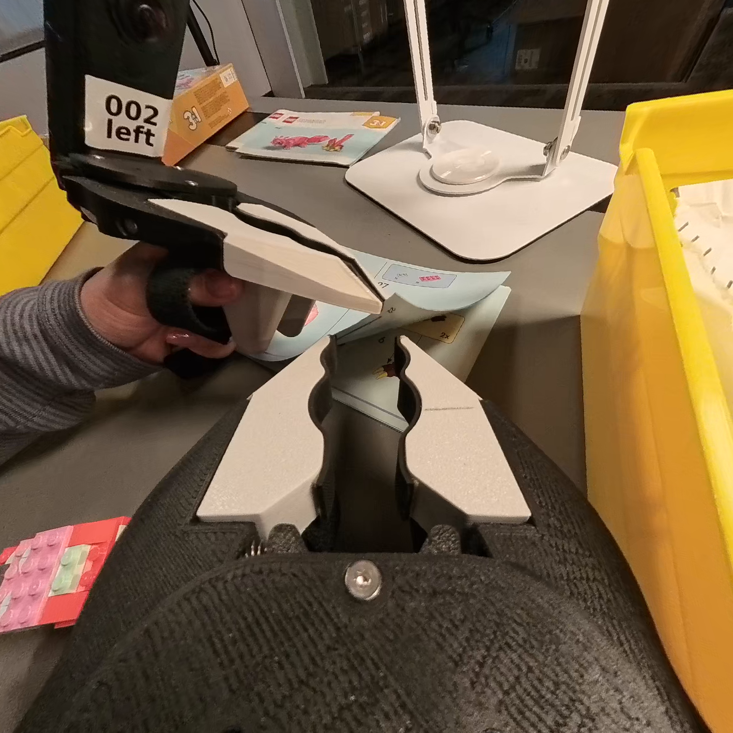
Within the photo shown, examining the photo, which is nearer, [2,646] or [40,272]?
[2,646]

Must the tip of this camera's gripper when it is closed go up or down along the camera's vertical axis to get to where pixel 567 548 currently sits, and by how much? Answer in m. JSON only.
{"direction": "down", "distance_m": 0.048}

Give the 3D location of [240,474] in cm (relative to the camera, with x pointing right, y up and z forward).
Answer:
(-3.0, -2.5, 7.2)

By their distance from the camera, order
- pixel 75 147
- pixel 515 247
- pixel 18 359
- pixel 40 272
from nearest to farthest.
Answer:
pixel 75 147
pixel 18 359
pixel 515 247
pixel 40 272

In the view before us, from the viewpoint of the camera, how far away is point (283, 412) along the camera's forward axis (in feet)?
0.296

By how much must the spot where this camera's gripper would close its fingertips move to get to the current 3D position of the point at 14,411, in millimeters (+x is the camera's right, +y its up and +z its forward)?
(-199, -39, 21)

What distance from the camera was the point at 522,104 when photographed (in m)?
1.932

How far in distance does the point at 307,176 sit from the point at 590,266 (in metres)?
0.315

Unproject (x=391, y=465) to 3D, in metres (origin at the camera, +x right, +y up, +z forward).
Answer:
(0.013, -0.051, 0.160)

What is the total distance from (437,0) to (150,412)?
4.577 metres

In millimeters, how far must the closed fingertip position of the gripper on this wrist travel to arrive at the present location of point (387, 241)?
149

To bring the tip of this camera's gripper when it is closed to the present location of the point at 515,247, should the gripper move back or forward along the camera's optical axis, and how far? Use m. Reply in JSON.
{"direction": "forward", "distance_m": 0.075}

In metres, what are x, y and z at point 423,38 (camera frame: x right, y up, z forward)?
(0.050, 0.288, 0.270)

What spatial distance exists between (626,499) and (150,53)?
0.261 m

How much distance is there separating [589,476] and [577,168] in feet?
0.892

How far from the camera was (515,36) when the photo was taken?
2.072 m

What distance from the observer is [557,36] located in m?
1.922

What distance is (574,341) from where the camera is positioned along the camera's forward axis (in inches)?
7.08

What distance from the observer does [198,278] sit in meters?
0.133

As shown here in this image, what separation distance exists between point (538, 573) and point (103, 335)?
21.7 centimetres

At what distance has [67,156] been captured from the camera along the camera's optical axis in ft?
0.486

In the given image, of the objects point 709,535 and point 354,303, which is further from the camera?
point 354,303

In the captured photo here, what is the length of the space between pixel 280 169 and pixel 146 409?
33.3 cm

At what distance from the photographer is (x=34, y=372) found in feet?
0.563

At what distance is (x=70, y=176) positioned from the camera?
13.2cm

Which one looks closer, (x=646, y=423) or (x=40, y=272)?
(x=646, y=423)

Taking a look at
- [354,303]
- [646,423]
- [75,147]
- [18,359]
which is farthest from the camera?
[18,359]
